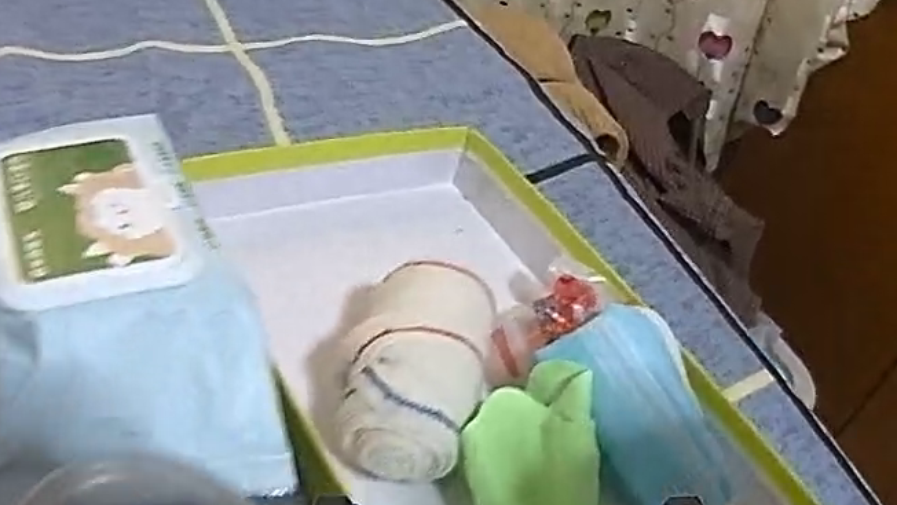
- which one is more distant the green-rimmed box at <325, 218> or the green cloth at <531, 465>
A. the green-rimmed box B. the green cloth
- A
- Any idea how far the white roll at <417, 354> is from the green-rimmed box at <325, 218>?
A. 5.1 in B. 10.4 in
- A
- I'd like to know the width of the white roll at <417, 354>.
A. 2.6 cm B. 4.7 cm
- B
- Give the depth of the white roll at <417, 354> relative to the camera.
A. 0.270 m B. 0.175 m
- A
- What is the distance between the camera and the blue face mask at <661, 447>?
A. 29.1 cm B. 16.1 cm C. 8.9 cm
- A
